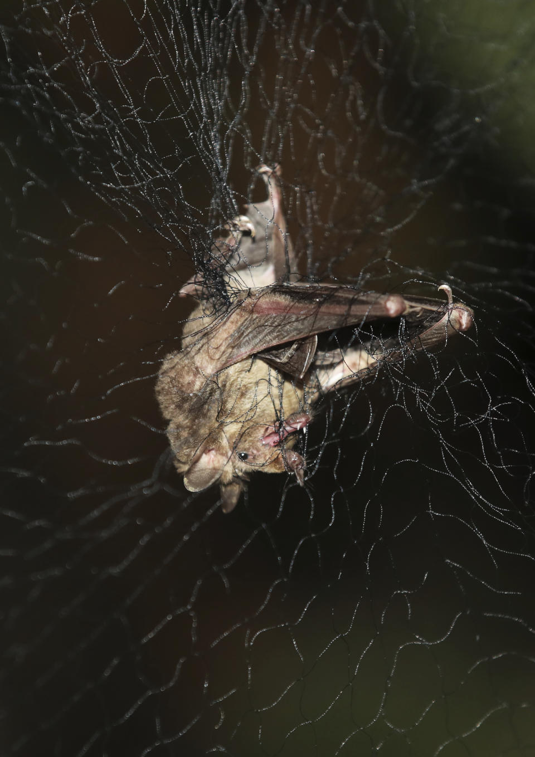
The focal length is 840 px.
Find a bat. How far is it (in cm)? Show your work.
Position in the image: (274, 352)
Opposite edges: (174, 453), (447, 286)
Size in pixels = √((447 - 174)² + (453 - 286)²) = 320 px
Real size ≈ 7.2 cm
Distance = focal length × real size / size in pixels = 840 × 7.2 / 320 = 18.9 cm
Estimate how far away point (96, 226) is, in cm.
18.7
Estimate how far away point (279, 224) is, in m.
0.222
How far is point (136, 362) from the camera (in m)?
0.176
